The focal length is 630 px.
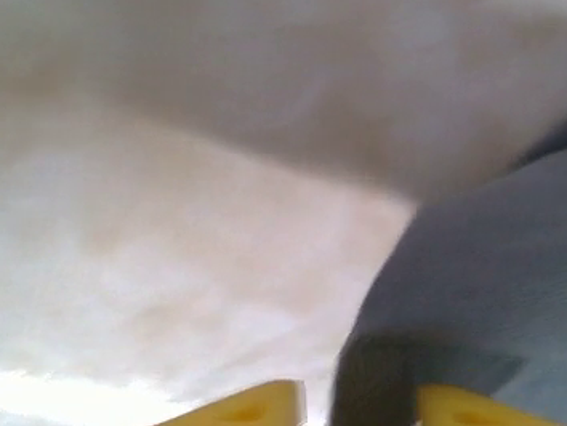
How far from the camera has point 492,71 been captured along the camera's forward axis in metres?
0.174

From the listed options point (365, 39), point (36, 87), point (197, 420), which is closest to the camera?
point (197, 420)

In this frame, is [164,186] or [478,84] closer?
[164,186]

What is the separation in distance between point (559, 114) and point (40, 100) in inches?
5.65

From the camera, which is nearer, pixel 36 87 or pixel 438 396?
pixel 438 396

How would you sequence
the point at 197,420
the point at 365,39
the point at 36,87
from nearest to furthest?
the point at 197,420, the point at 36,87, the point at 365,39

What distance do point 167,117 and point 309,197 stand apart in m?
0.041

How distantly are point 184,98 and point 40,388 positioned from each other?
7.5cm

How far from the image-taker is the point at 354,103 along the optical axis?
16.3cm

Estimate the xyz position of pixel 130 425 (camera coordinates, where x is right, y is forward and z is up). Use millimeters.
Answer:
(-37, 163, -52)

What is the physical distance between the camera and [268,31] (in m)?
0.153

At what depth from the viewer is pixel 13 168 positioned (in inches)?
5.62

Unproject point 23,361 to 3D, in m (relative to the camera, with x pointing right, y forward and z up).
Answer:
(-0.059, 0.152, -0.034)

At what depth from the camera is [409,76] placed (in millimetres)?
166

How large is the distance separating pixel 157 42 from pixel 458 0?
81 mm

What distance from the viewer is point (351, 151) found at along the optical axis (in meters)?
0.166

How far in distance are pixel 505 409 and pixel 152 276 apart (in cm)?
9.8

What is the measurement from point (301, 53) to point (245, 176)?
34 mm

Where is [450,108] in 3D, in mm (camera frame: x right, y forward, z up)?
(47, 172, 29)

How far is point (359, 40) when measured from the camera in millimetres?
160

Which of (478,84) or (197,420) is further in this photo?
(478,84)

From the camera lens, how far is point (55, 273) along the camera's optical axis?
5.91 inches

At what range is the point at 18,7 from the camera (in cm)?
13.6
